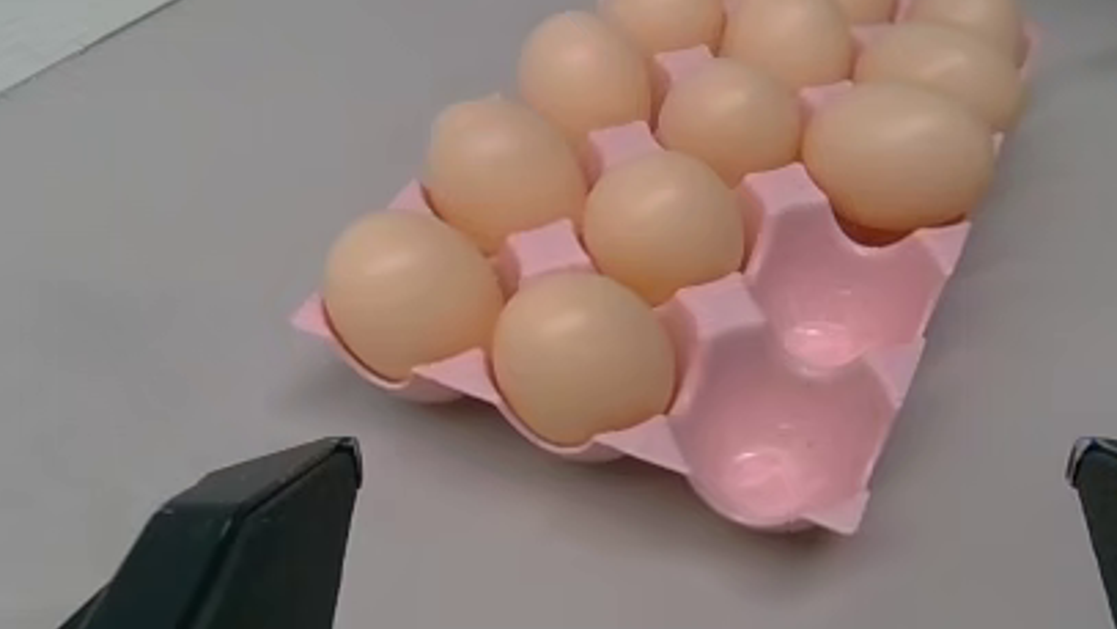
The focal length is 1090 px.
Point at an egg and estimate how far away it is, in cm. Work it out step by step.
Location: (410, 289)
Opposite edges: (331, 320), (485, 255)
Size in the image = √((485 - 331)² + (320 - 255)²) = 167 px
Physical size ≈ 3.7 cm
Distance = focal length · physical size / size in the image = 1090 · 3.7 / 167 = 24.1 cm
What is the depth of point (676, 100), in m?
0.276
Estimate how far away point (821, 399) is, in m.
0.236
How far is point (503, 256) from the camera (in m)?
0.262
